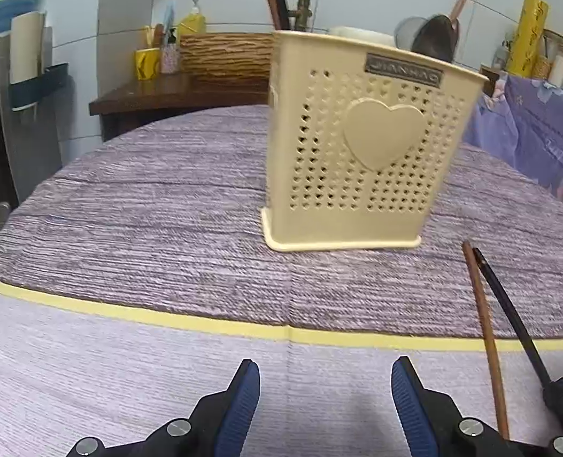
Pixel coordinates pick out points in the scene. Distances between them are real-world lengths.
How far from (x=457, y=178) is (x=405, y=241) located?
215mm

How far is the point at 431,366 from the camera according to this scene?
0.548 feet

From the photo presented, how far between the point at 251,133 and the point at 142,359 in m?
0.36

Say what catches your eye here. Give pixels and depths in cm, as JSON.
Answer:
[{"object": "ladle", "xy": [435, 38], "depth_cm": 19.7}]

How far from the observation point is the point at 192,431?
7.1 centimetres

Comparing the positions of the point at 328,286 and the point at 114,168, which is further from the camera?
the point at 114,168

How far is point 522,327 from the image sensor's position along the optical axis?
7.45 inches

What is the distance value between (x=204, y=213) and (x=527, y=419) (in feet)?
0.96

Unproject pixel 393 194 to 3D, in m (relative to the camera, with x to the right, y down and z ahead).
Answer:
(0.081, -0.027, 0.231)

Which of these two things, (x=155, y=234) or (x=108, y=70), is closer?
(x=155, y=234)

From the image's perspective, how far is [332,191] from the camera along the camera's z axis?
0.23 metres

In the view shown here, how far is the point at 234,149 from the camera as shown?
1.334 feet

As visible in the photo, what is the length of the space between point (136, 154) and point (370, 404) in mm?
387

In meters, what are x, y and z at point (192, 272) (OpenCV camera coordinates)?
(-0.062, 0.029, 0.223)

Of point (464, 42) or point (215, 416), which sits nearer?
point (215, 416)

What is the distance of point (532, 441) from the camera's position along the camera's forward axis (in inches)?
4.63

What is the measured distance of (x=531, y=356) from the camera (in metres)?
0.17

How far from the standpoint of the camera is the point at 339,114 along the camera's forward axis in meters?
0.19
